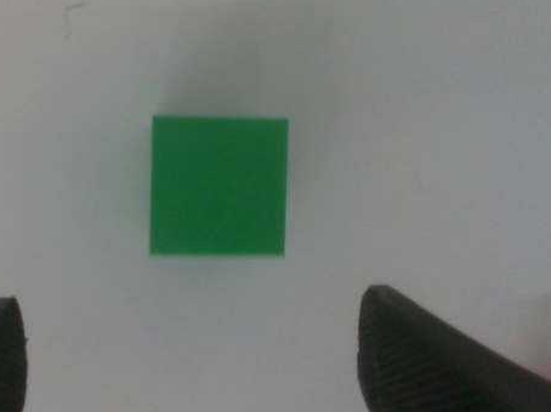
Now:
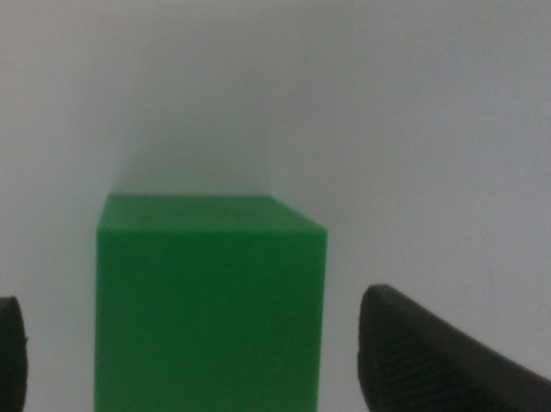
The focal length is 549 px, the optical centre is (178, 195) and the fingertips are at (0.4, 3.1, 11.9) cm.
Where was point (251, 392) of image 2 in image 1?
[238, 231]
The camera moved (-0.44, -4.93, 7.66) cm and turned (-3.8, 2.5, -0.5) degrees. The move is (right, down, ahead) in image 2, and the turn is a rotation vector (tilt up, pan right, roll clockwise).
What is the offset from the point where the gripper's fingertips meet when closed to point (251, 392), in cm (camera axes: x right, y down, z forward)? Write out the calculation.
Match in image 1: (238, 231)
Lens distortion: small
With the camera's turn undone = (238, 231) rotated by (3.8, -2.5, 0.5) degrees = (214, 195)
Parallax in y = 195 − 392 = -197 px
Pixels from centre = 195 − 195 = 0 px
Depth = (focal length × move down − pixels from centre × move ahead) / parallax = (549 × (-4.93) − 0 × 7.66) / (-197) = (-2706.57 − 0) / (-197) = -2706.57 / (-197) = 13.7 cm
Right of the camera = (x − centre x) × depth / focal length = (251 − 178) × 13.7 / 549 = 1.8 cm
Down from the camera = (y − centre y) × depth / focal length = (392 − 195) × 13.7 / 549 = 4.9 cm
Offset = (right, down, depth) − fingertips = (1.8, 4.9, 13.7) − (0.4, 3.1, 11.9) = (1.4, 1.8, 1.8) cm
Would closing now pinch that exact spot? no
